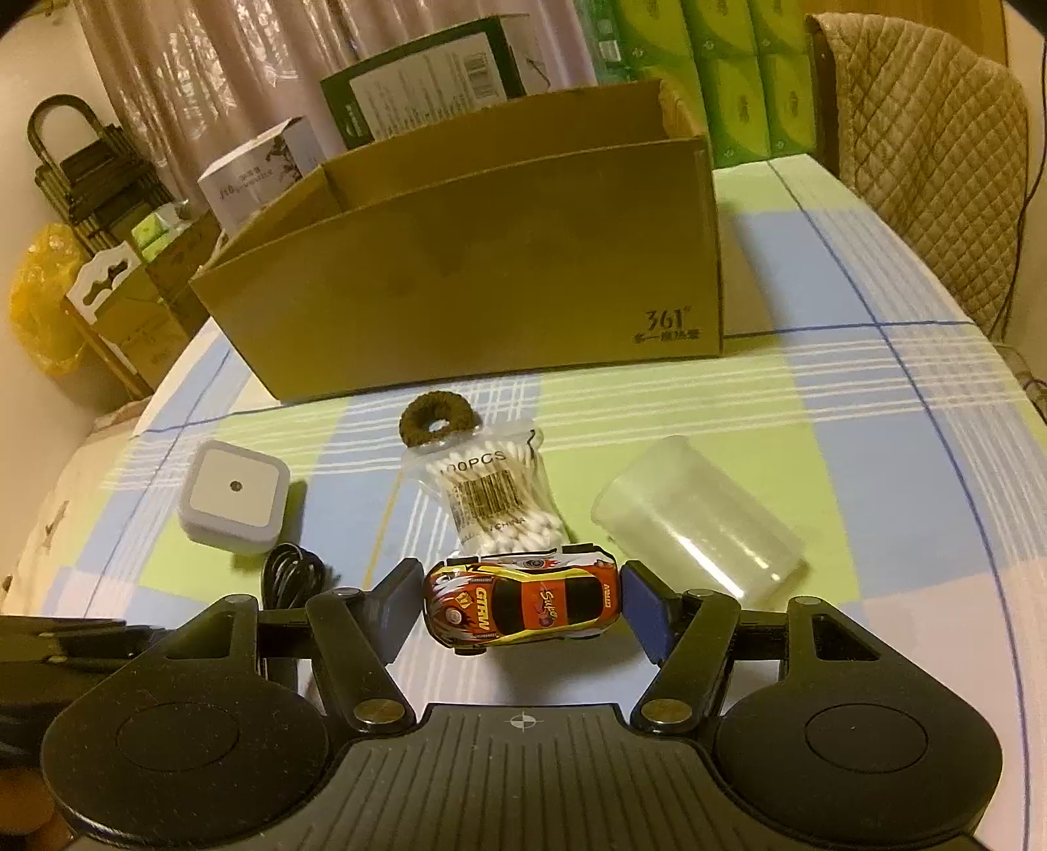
Query: Quick check: the small red-and-yellow toy car wider than 2.2 inches?
A) No
B) Yes
Result: A) No
Query: Looking at this photo, what's the depth of the checked worktop?
A) 3.7 inches
B) 7.8 inches
Result: B) 7.8 inches
Query: Determine the length of the small red-and-yellow toy car.
A) 2.1 inches
B) 1.1 inches
Result: A) 2.1 inches
Query: I need to know which is nearer the camera, the small red-and-yellow toy car or the open brown cardboard box.
A) the small red-and-yellow toy car
B) the open brown cardboard box
Result: A) the small red-and-yellow toy car
